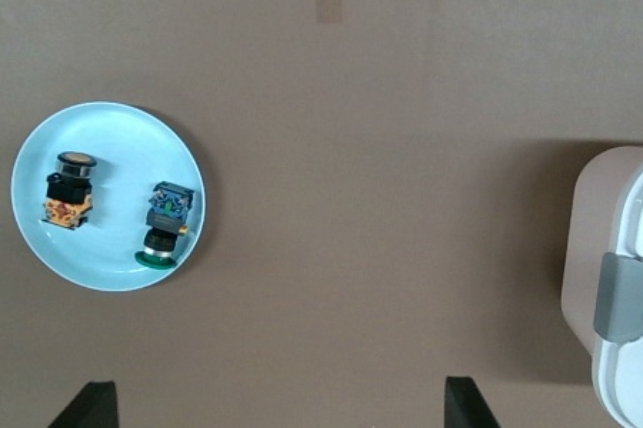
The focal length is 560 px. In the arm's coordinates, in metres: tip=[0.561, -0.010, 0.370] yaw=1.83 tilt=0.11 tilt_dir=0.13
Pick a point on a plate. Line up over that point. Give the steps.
Plate: pixel (116, 137)
Spot straight below the gripper: (315, 169)
Gap right in the picture ≈ -0.191 m
Gap up in the picture ≈ 0.034 m
Picture right, in the arm's axes = (cos(yaw), sin(yaw)) = (cos(1.83), sin(1.83)) = (-0.256, 0.967)
Picture up, in the arm's axes = (-sin(yaw), cos(yaw)) = (-0.967, -0.256)
Move = gap right · picture right + gap up · picture up = -0.191 · (-0.256, 0.967) + 0.034 · (-0.967, -0.256) = (0.016, -0.193) m
New position = tip + move = (0.561, -0.010) + (0.016, -0.193) = (0.577, -0.203) m
Length of the move = √(0.016² + (-0.193)²) = 0.194 m
Lined up already (within 0.02 m)? 0.194 ≥ 0.02, so no
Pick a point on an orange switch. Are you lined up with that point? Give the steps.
Orange switch: pixel (69, 193)
Spot straight below the gripper: (315, 169)
Gap right in the picture ≈ -0.229 m
Gap up in the picture ≈ -0.015 m
Picture right, in the arm's axes = (cos(yaw), sin(yaw)) = (cos(1.83), sin(1.83)) = (-0.256, 0.967)
Picture up, in the arm's axes = (-sin(yaw), cos(yaw)) = (-0.967, -0.256)
Move = gap right · picture right + gap up · picture up = -0.229 · (-0.256, 0.967) + (-0.015) · (-0.967, -0.256) = (0.073, -0.218) m
New position = tip + move = (0.561, -0.010) + (0.073, -0.218) = (0.634, -0.228) m
Length of the move = √(0.073² + (-0.218)²) = 0.230 m
Lined up (within 0.02 m)? 0.230 ≥ 0.02, so no
